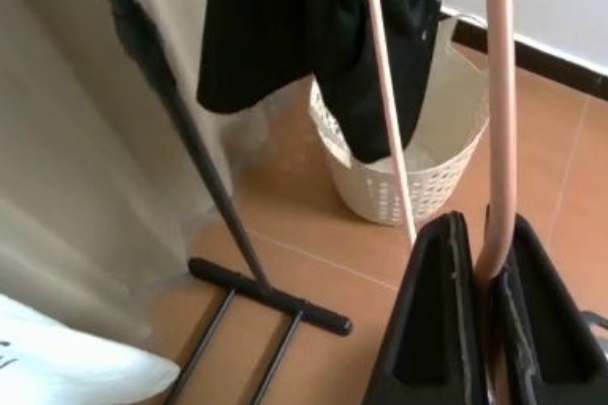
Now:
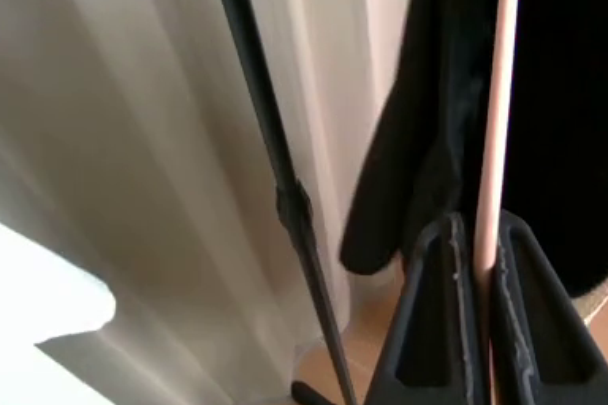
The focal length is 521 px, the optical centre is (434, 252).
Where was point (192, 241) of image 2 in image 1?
[27, 105]
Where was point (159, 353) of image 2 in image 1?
[26, 240]
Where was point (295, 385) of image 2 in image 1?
[192, 261]
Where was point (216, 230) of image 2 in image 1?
[53, 91]
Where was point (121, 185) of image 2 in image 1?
out of view
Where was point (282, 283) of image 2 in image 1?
[150, 154]
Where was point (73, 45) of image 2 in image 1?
out of view
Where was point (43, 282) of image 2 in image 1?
out of view
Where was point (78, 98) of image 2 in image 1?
out of view
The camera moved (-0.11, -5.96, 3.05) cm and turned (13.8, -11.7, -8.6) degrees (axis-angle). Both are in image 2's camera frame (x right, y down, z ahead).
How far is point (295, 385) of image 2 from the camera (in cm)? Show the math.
Same point in image 1: (192, 261)
Lens distortion: small
Corrected for the turn = (192, 261) rotated by (-13.8, 11.7, 8.6) degrees = (300, 357)
Disparity in y = 357 − 385 = -28 px
Pixels from centre = 357 − 252 = 105 px
Depth = (focal length × move down − pixels from centre × move ahead) ÷ disparity = (521 × (-5.96) − 105 × 3.05) ÷ (-28) = (-3105.16 − 320.25) ÷ (-28) = -3425.41 ÷ (-28) = 122.3 cm
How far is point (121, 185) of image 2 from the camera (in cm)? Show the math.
Same point in image 1: out of view, so can't triangulate
Estimated depth ≈ 60.2 cm
